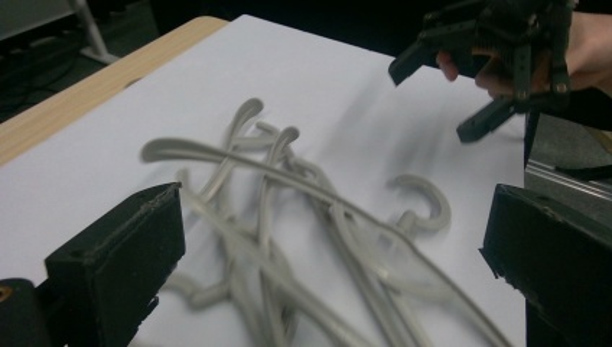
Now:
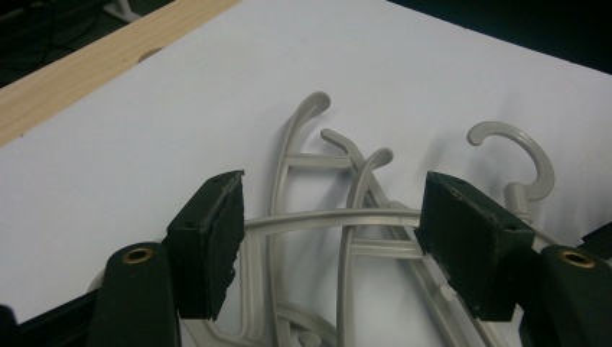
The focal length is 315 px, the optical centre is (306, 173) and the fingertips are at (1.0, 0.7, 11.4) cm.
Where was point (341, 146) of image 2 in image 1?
[268, 131]
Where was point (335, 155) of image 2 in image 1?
[265, 136]
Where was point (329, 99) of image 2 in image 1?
[262, 102]
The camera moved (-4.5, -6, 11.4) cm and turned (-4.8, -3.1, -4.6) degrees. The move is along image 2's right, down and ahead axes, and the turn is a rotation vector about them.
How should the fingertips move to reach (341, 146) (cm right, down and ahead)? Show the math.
In image 1: (268, 131)
Lens distortion: small
Corrected for the turn = (268, 131) rotated by (4.8, 3.1, 4.6) degrees = (289, 102)
Disparity in x = 289 - 341 = -52 px
Pixels from centre = 289 - 306 = -17 px
Depth = (focal length * move right - pixels from centre * move ahead) / disparity = (315 * (-4.5) - (-17) * 11.4) / (-52) = (-1417.5 - (-193.8)) / (-52) = -1223.7 / (-52) = 23.5 cm
Right of the camera = (x - centre x) * depth / focal length = (341 - 306) * 23.5 / 315 = 2.6 cm
Down from the camera = (y - centre y) * depth / focal length = (146 - 173) * 23.5 / 315 = -2.0 cm
From the fingertips = (right, down, depth) - fingertips = (2.6, -2.0, 23.5) - (1.0, 0.7, 11.4) = (1.6, -2.7, 12.1) cm
Between the fingers? no
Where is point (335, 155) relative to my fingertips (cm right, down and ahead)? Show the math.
In image 1: (265, 136)
Lens distortion: small
Corrected for the turn = (265, 136) rotated by (4.8, 3.1, 4.6) degrees = (286, 107)
Disparity in x = 286 - 335 = -49 px
Pixels from centre = 286 - 306 = -20 px
Depth = (focal length * move right - pixels from centre * move ahead) / disparity = (315 * (-4.5) - (-20) * 11.4) / (-49) = (-1417.5 - (-228)) / (-49) = -1189.5 / (-49) = 24.3 cm
Right of the camera = (x - centre x) * depth / focal length = (335 - 306) * 24.3 / 315 = 2.2 cm
Down from the camera = (y - centre y) * depth / focal length = (155 - 173) * 24.3 / 315 = -1.4 cm
From the fingertips = (right, down, depth) - fingertips = (2.2, -1.4, 24.3) - (1.0, 0.7, 11.4) = (1.2, -2.1, 12.9) cm
Between the fingers? no
